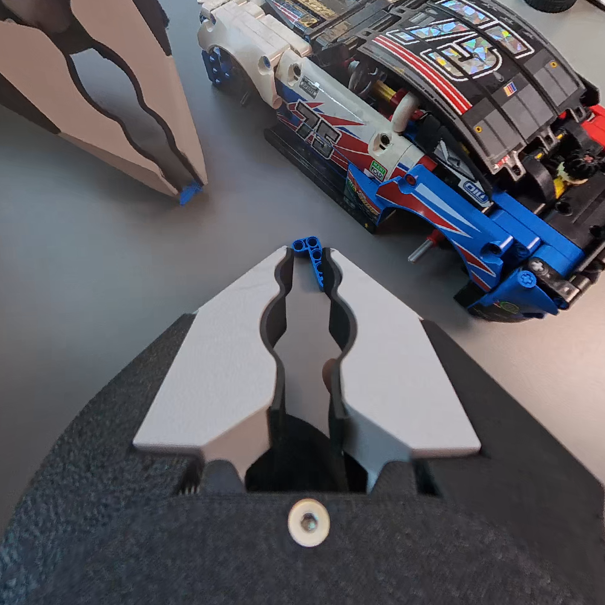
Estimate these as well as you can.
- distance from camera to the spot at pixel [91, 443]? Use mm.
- approx. 66 mm
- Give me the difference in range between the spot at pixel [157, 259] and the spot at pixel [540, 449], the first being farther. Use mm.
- approx. 130 mm
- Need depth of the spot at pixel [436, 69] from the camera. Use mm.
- approx. 140 mm
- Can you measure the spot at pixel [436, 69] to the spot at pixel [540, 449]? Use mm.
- approx. 150 mm
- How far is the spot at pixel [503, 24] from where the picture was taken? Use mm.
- approx. 149 mm
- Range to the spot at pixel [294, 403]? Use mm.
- approx. 169 mm
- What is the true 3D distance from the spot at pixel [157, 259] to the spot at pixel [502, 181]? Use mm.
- approx. 179 mm
